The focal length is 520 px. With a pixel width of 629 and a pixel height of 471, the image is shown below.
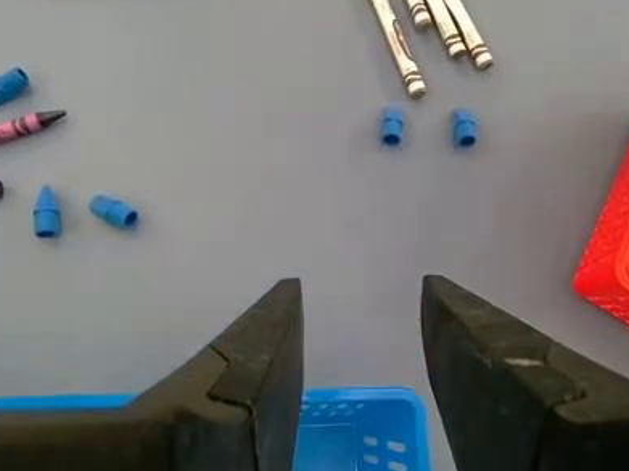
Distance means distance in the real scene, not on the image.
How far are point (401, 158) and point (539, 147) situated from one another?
7.9 centimetres

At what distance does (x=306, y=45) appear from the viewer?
0.285 metres

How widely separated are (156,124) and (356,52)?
0.116 m

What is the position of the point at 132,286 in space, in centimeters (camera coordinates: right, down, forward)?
(-8.3, 2.3, 23.9)

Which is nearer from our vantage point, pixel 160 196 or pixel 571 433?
pixel 571 433

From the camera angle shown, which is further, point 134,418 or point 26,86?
point 26,86

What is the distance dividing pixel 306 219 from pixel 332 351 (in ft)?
0.211

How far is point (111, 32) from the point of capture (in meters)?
0.274

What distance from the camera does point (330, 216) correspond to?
0.849 ft

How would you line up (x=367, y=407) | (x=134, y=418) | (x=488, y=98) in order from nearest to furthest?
(x=134, y=418) < (x=367, y=407) < (x=488, y=98)

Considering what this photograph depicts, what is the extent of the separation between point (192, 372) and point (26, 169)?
0.225 metres

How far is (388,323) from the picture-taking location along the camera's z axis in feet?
0.809

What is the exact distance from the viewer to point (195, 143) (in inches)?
10.31

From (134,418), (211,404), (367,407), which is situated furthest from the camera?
(367,407)

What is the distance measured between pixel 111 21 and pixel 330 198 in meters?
0.153

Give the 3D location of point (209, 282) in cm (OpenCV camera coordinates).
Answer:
(-4.9, 2.1, 24.3)

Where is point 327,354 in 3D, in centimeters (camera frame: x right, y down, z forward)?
(0.6, 5.4, 23.9)

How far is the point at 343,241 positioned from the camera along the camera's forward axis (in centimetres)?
25.6

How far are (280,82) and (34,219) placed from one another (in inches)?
5.45

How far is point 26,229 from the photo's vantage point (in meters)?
0.241

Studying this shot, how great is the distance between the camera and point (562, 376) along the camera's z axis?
0.215ft

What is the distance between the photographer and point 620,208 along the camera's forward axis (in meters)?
0.248

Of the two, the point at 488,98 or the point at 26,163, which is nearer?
the point at 26,163
